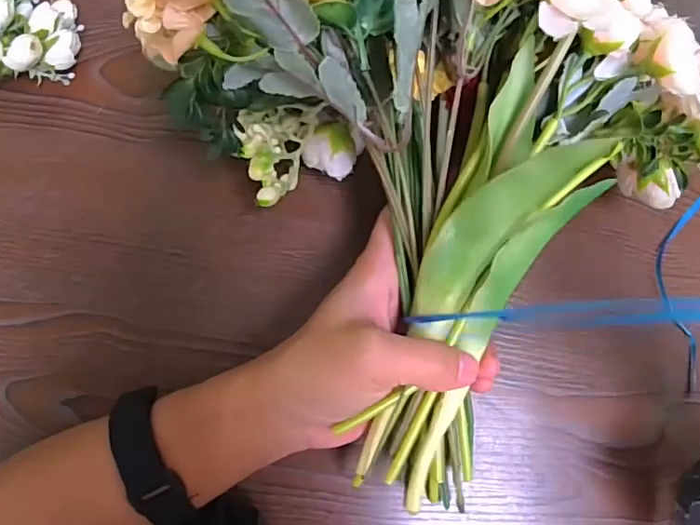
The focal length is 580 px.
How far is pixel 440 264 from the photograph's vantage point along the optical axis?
24.5 cm

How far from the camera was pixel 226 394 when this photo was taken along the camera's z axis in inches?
9.81

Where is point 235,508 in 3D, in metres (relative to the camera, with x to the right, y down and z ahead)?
(-0.058, 0.119, 0.260)

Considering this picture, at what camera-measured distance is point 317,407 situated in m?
0.244

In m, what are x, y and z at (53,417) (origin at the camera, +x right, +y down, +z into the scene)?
(-0.174, 0.086, 0.292)

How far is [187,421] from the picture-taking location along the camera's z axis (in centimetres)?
24.3

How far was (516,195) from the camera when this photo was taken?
22.4cm

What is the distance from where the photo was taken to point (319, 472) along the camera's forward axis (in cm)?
29.8

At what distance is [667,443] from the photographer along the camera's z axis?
0.310 meters

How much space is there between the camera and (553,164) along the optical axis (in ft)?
0.711

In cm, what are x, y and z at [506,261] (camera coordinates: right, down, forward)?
(7.2, -0.1, 25.7)

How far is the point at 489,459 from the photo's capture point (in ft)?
1.000

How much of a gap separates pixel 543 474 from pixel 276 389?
17.0cm
